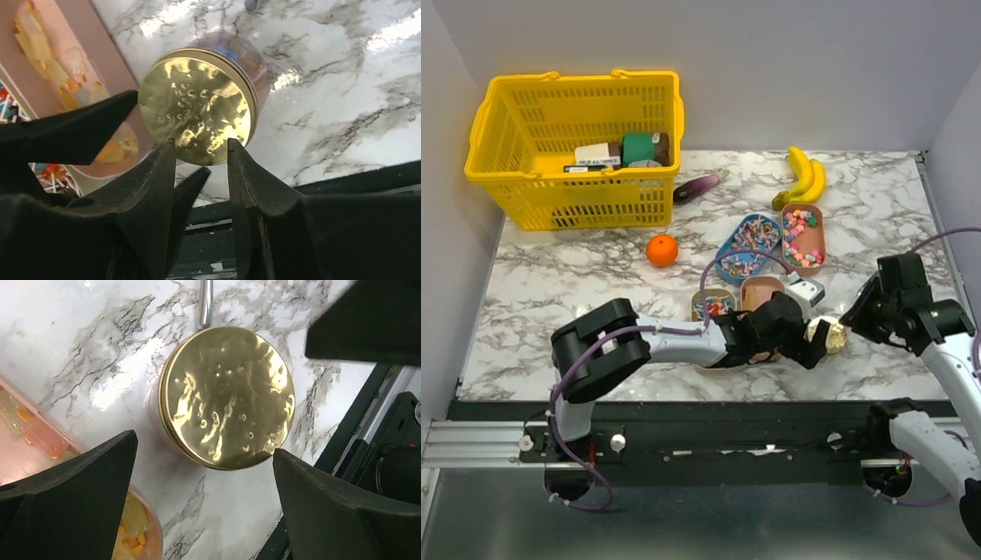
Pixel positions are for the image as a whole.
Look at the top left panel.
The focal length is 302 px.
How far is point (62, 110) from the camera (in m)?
0.312
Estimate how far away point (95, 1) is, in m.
0.267
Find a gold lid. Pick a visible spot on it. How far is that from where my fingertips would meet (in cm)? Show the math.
Where the fingertips would meet: at (201, 145), depth ≈ 14.9 cm
Gold lid: at (197, 108), depth ≈ 19.6 cm
Ahead = object depth - fingertip depth = 19.6 - 14.9 = 4.7 cm
Right of the fingertips ≈ -0.4 cm
Down from the fingertips ≈ -1.8 cm
Total distance = √(ahead² + right² + down²) = √(4.7² + (-0.4)² + (-1.8)²) = 5.0 cm
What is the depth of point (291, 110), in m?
0.250
